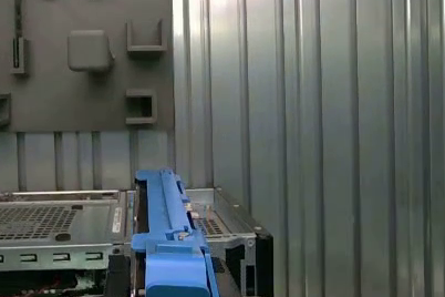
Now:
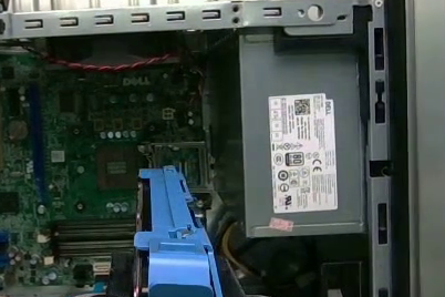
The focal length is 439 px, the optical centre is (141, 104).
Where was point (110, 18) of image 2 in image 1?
[0, 257]
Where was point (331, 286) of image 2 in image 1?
out of view
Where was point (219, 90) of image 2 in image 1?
hidden
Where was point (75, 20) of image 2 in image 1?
out of view
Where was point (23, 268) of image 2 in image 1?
out of view
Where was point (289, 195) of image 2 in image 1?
out of view
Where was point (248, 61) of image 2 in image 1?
hidden
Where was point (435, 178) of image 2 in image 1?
out of view
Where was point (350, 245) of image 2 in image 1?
out of view
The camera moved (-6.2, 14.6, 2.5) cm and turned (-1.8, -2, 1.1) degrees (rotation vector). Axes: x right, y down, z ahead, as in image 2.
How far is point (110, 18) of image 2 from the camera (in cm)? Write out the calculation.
Same point in image 1: (0, 257)
Lens distortion: small
Corrected for the turn = (0, 257) rotated by (1.8, 2, -1.1) degrees = (21, 243)
Disparity in y = 243 - 18 = 225 px
Pixels from centre = 243 - 104 = 139 px
Depth = (focal length * move down - pixels from centre * move ahead) / disparity = (439 * 14.6 - 139 * 2.5) / 225 = (6409.4 - 347.5) / 225 = 6061.9 / 225 = 26.9 cm
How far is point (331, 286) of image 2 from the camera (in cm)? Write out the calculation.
Same point in image 1: out of view, so can't triangulate
Depth ~ 29.6 cm
